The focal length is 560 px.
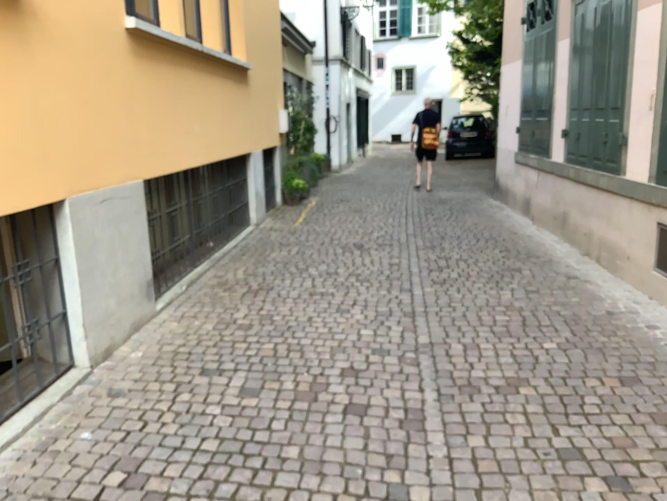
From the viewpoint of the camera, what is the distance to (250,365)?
134 inches

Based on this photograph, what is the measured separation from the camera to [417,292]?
4746 millimetres

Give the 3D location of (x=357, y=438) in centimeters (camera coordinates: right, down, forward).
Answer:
(14, 88, 264)

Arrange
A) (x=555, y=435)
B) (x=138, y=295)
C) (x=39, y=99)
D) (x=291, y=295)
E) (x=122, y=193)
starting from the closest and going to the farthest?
1. (x=555, y=435)
2. (x=39, y=99)
3. (x=122, y=193)
4. (x=138, y=295)
5. (x=291, y=295)

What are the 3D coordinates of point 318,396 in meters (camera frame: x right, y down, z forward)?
(-0.05, 0.79, 3.03)

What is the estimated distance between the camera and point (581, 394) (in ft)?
9.73

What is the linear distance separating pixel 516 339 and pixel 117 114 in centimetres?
299

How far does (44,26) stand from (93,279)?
4.61ft

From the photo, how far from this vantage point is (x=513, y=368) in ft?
10.8

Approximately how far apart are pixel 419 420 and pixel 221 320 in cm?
184

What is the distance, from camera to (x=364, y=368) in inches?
133

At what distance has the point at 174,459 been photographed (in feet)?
8.14

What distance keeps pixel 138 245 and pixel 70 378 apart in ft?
3.52

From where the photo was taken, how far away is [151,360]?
3475 mm

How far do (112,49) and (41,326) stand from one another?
1775mm

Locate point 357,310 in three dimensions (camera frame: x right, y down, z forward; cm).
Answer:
(22, 46, 434)

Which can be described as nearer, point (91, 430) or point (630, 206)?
point (91, 430)

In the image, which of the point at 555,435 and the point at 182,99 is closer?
the point at 555,435

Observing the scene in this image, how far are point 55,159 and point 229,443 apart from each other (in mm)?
1723

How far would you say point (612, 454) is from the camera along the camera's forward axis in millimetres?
2461

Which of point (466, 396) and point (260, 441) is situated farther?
point (466, 396)

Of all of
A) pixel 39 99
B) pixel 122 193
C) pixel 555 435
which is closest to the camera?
pixel 555 435

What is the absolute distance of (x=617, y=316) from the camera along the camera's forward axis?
4074mm
